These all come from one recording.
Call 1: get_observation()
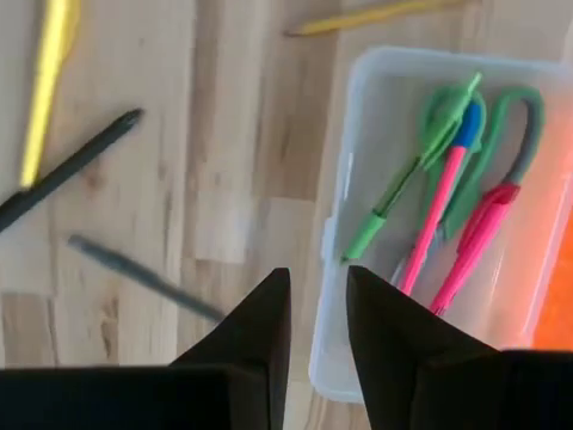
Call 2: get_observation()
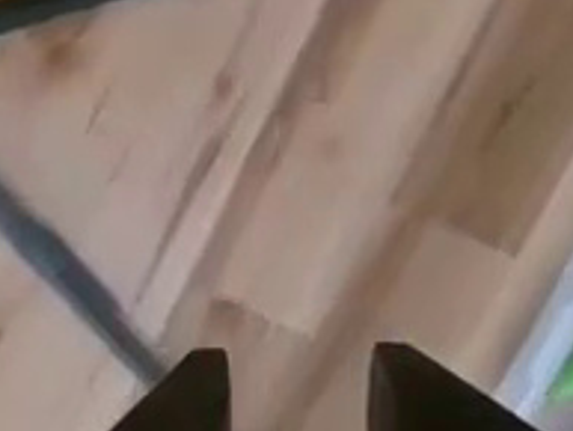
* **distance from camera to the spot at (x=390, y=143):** 290 millimetres
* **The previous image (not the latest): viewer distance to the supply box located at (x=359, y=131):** 242 millimetres
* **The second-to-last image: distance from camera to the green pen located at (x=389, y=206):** 243 millimetres
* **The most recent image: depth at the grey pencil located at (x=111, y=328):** 291 millimetres
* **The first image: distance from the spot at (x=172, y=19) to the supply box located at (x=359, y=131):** 133 millimetres
